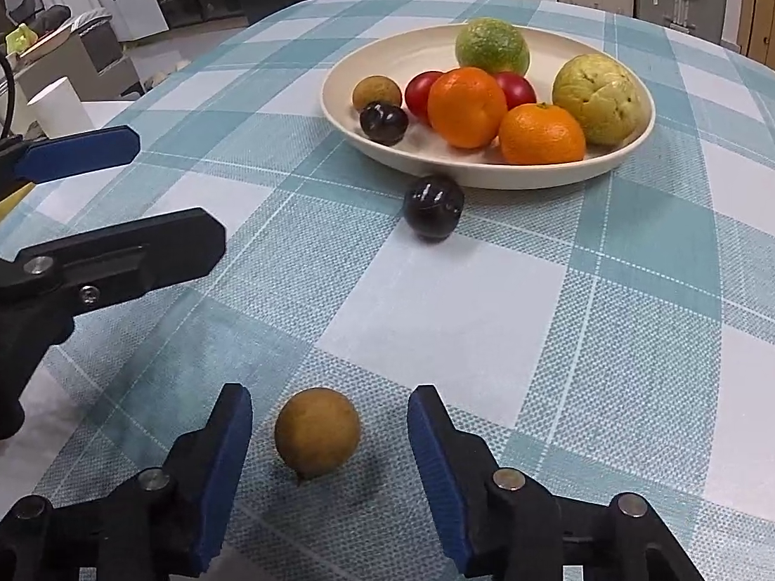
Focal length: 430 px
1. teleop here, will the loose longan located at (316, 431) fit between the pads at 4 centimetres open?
Yes
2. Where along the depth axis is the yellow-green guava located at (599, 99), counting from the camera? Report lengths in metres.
Looks like 0.156 metres.
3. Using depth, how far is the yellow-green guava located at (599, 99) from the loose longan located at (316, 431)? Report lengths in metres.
It comes to 0.186 metres.
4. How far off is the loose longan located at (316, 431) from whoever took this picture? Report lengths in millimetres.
About 116 millimetres from the camera.
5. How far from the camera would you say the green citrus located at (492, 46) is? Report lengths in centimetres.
Roughly 20.3 centimetres from the viewpoint.
